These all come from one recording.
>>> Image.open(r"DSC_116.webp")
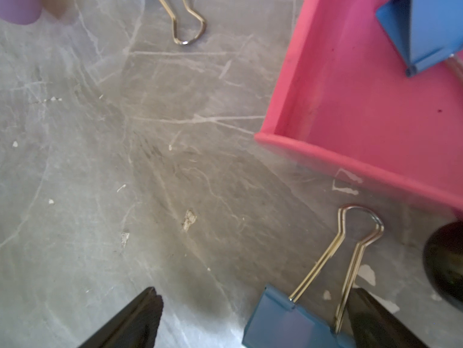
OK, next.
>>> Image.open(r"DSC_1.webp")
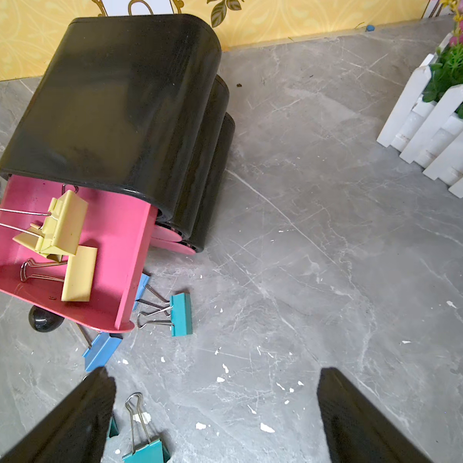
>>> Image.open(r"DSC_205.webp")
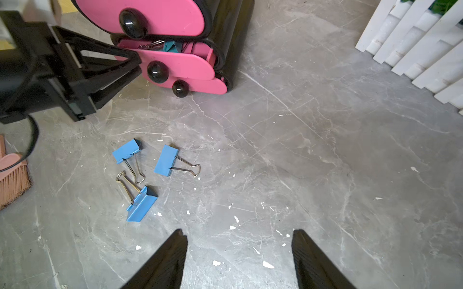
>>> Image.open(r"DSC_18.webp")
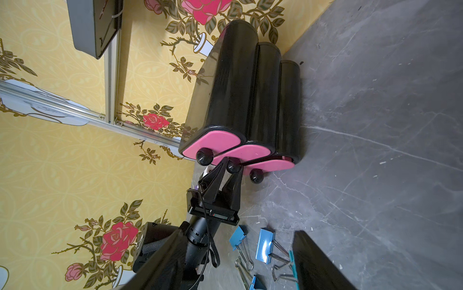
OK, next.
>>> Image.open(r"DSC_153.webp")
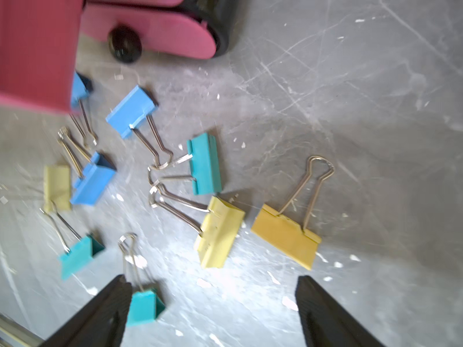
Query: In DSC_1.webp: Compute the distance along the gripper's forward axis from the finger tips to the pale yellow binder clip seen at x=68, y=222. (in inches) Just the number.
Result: 6
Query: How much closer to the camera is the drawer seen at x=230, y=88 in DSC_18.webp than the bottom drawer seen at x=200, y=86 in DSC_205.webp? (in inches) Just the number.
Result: 3
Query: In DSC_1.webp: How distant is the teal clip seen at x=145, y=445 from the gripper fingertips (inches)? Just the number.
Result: 12
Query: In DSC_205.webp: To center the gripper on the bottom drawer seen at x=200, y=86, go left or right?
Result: left
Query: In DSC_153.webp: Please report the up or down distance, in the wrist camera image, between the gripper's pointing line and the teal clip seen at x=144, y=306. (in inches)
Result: 4 down
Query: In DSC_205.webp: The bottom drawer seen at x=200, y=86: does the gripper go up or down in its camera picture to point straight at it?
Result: up
